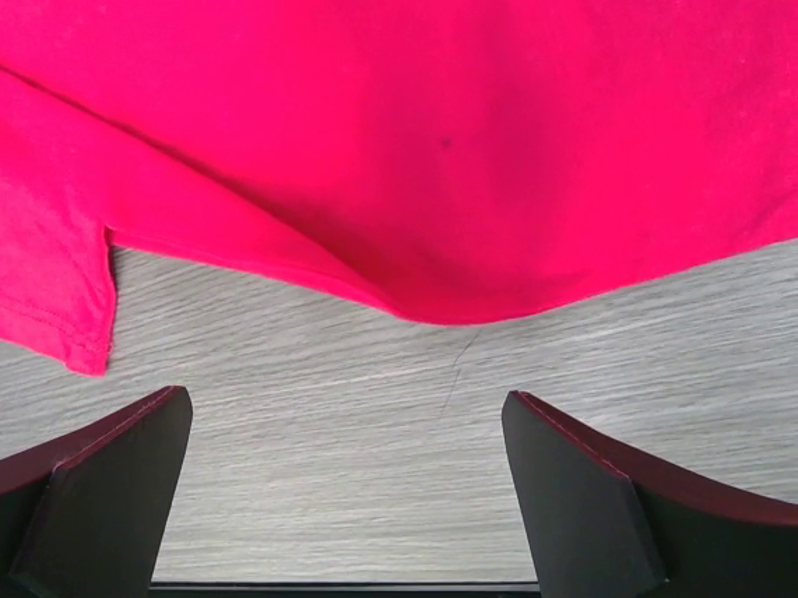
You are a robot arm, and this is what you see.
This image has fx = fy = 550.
the hem seen at [449, 316] lateral position vs fingertips = 1.5 inches right
the hem seen at [449, 316] ahead of fingertips along the tool axis = 2.0 inches
